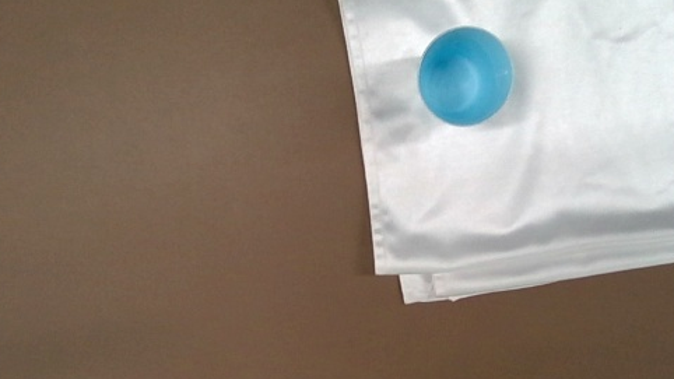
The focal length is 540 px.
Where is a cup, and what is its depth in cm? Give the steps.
Pixel: (466, 77)
Edge pixels: (465, 27), (465, 126)
Apparent size = 126 - 27 = 99 px
True size ≈ 7.5 cm
Distance from the camera = focal length * true size / apparent size = 540 * 7.5 / 99 = 40.9 cm
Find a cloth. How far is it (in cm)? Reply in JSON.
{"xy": [639, 104], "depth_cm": 50.3}
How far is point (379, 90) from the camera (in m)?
0.507
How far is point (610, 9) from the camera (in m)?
0.489
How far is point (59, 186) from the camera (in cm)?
53.0
